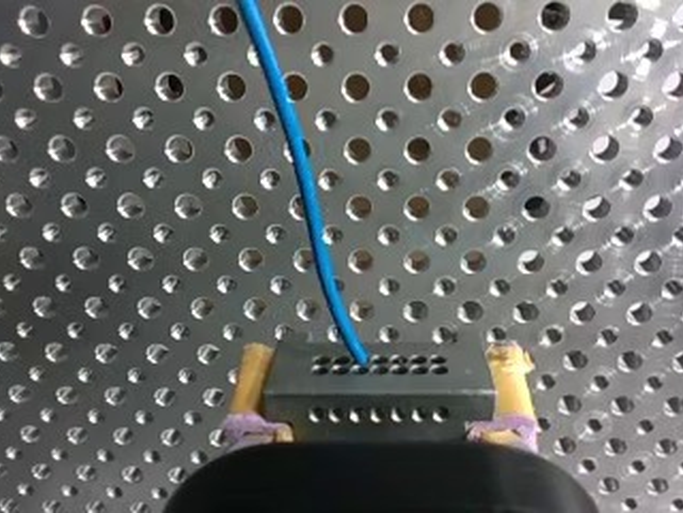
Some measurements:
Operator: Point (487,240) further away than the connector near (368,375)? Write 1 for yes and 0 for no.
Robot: 1
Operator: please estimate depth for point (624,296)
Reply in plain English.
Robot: Point (624,296) sits about 22.7 cm away.
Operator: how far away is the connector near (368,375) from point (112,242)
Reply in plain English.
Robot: Approximately 14.3 cm.
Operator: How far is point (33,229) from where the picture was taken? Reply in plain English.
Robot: The camera is 23.7 cm from point (33,229).
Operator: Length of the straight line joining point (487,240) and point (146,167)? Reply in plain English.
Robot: 12.0 cm or so.
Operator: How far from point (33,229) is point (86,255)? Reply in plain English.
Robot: My estimate is 2.0 cm.
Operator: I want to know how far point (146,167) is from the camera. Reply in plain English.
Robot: Roughly 22.4 cm from the viewpoint.
